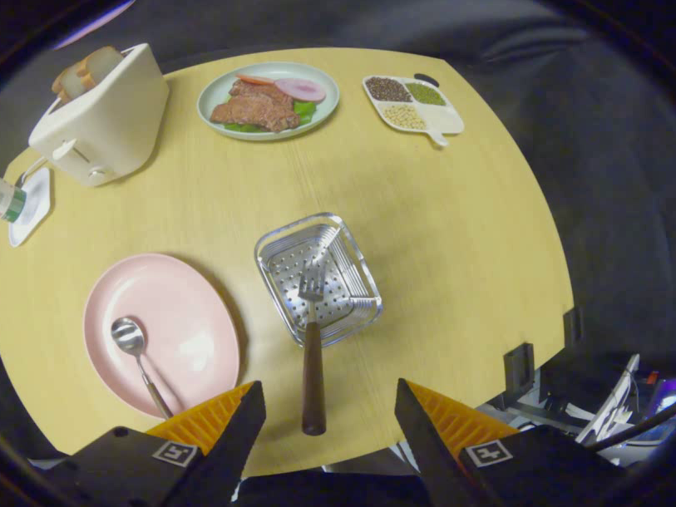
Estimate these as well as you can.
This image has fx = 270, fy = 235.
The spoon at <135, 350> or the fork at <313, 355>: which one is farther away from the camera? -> the spoon
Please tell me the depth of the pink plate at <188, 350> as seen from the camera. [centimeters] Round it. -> around 25 centimeters
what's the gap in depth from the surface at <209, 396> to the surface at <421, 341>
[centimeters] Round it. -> around 7 centimeters
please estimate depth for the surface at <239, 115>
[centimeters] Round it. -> around 30 centimeters
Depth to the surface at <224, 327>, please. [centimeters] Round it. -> around 26 centimeters
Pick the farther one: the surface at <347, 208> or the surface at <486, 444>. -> the surface at <347, 208>
